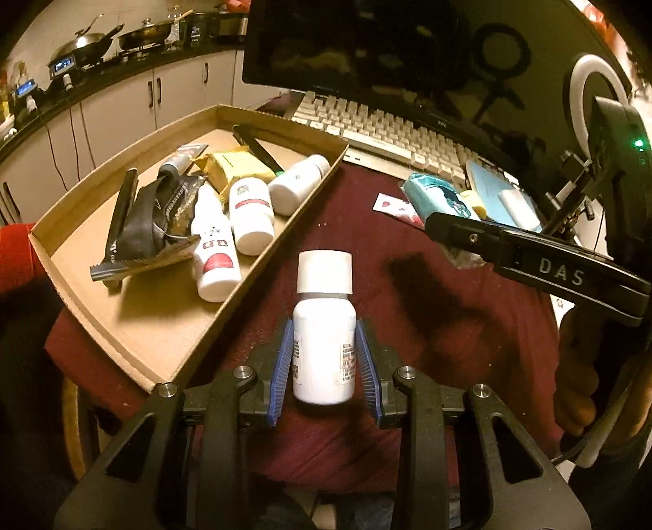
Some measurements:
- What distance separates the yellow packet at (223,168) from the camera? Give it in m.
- It's roughly 0.191m from the lens.
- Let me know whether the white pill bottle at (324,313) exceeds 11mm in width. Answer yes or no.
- Yes
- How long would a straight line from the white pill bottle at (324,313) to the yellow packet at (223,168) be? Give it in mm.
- roughly 159mm
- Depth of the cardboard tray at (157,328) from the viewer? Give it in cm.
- Somewhere near 13.1cm.
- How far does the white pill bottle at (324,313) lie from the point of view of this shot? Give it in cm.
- Depth: 10.8cm.
